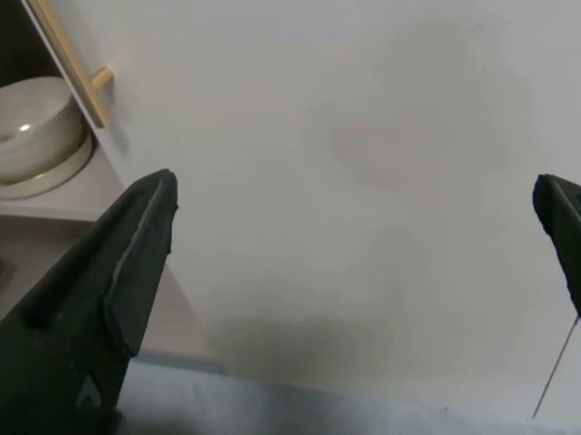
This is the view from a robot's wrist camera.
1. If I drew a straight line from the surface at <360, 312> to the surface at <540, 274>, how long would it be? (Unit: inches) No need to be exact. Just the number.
7
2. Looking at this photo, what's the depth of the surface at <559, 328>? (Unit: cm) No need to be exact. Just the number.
44
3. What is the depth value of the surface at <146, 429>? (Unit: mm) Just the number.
795
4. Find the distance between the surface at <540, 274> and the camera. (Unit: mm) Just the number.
391
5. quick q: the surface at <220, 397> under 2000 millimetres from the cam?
yes
